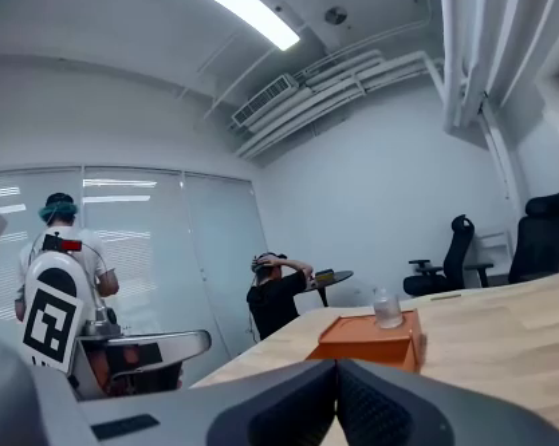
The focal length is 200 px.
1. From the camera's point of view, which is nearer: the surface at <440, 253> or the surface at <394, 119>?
the surface at <440, 253>
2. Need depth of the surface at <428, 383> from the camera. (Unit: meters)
0.06 m
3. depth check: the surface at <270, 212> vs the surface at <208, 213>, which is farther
the surface at <270, 212>
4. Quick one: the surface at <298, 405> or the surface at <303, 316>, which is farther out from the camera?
the surface at <303, 316>
